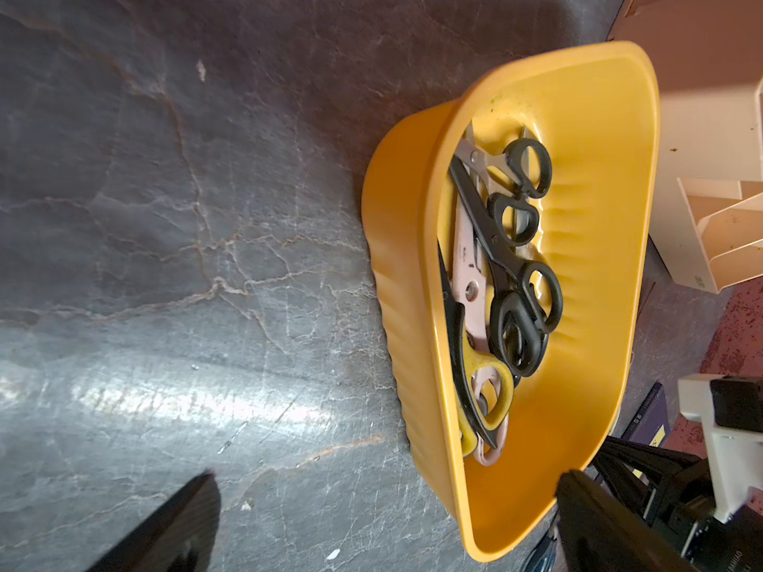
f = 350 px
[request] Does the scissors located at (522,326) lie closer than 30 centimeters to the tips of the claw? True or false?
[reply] True
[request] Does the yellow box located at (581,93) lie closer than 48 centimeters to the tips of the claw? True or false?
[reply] True
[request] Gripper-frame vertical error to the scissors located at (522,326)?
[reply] Down by 3.8 centimeters
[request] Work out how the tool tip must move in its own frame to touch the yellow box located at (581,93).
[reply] Right by 10.0 centimeters, up by 9.1 centimeters, forward by 14.3 centimeters
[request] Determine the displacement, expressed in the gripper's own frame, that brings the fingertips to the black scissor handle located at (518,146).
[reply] Right by 7.5 centimeters, up by 6.6 centimeters, forward by 15.2 centimeters
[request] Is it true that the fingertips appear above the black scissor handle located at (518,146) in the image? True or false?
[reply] False
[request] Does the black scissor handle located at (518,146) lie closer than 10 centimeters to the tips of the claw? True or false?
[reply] False
